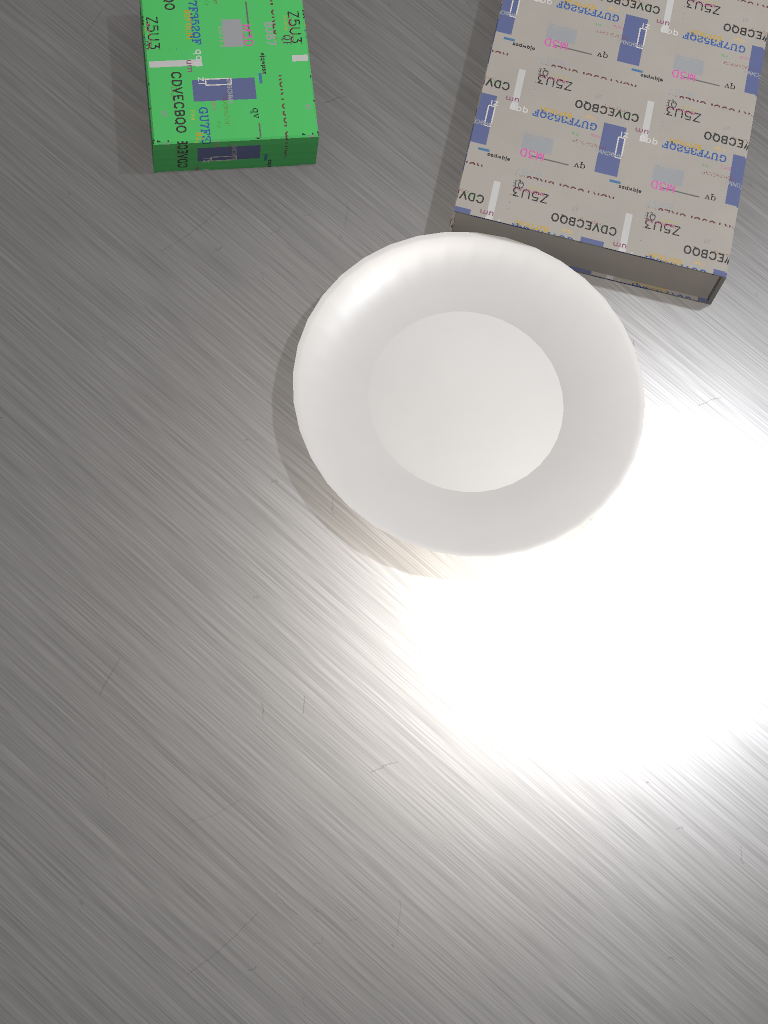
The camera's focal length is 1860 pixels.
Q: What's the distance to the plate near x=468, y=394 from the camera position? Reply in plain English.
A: 83.8 cm, roughly.
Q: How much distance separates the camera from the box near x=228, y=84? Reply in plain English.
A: 85.6 cm.
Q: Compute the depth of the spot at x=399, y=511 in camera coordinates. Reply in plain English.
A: I'd say 80.5 cm.
